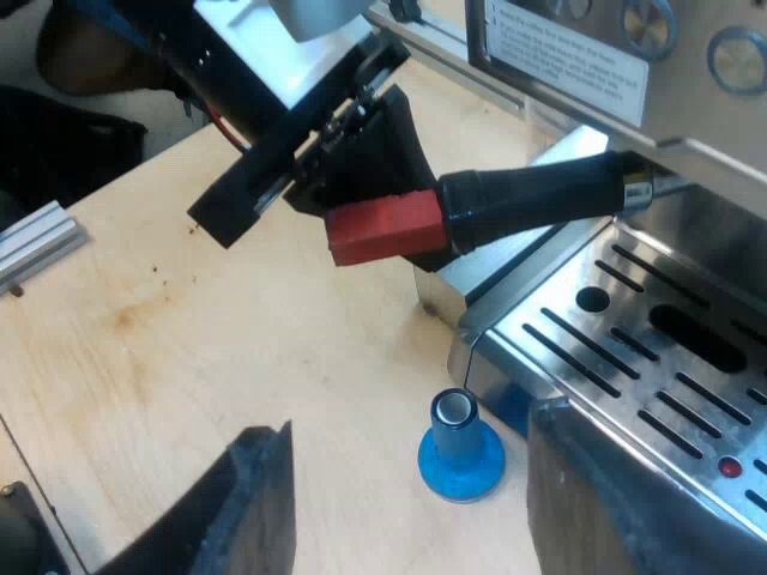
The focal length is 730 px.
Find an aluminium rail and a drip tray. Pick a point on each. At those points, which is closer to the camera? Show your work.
Aluminium rail: pixel (36, 247), depth ≈ 56.6 cm
Drip tray: pixel (635, 359), depth ≈ 39.7 cm
Comparison: 39.7 < 56.6
Closer: drip tray
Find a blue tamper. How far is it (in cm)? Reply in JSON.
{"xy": [460, 453], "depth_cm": 39.7}
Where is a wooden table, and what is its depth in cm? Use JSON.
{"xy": [180, 359], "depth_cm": 50.8}
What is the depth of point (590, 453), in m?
0.100
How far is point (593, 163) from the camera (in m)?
0.315
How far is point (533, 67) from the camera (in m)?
0.265
